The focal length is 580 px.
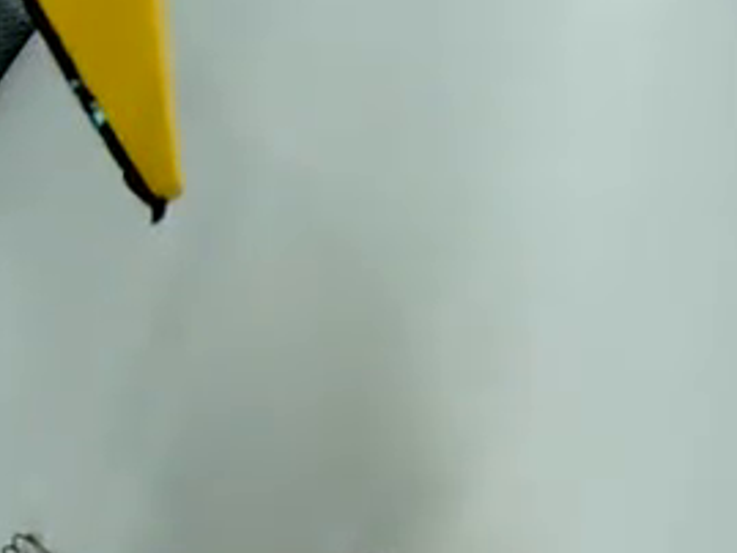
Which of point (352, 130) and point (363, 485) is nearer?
point (363, 485)

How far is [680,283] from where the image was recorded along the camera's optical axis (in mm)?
163

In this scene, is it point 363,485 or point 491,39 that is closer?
point 363,485

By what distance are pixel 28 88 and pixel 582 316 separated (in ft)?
0.732

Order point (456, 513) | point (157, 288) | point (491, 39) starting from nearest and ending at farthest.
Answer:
point (456, 513), point (157, 288), point (491, 39)

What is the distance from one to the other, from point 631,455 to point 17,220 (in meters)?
0.216

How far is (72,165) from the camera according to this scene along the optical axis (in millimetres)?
185

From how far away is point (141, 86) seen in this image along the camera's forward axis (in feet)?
0.217

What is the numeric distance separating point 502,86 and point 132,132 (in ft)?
0.492

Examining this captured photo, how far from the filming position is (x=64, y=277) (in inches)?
6.74

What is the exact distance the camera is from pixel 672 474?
145mm

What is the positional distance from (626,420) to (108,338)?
15.6cm

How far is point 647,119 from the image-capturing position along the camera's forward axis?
18.3 centimetres

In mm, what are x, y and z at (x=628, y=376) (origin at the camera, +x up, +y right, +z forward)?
(-28, 76, 155)

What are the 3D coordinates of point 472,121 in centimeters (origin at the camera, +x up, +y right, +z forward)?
(5.1, 3.4, 18.3)

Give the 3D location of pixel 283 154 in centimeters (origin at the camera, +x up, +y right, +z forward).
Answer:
(3.9, -2.7, 18.1)

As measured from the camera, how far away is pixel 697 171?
17.6 centimetres

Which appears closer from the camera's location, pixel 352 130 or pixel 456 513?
pixel 456 513

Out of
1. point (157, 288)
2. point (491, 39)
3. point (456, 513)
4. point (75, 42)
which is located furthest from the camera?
point (491, 39)

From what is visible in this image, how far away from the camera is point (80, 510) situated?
14.7 centimetres

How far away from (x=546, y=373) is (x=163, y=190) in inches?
4.77

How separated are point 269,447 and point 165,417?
0.032 m

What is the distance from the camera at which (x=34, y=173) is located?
0.606ft
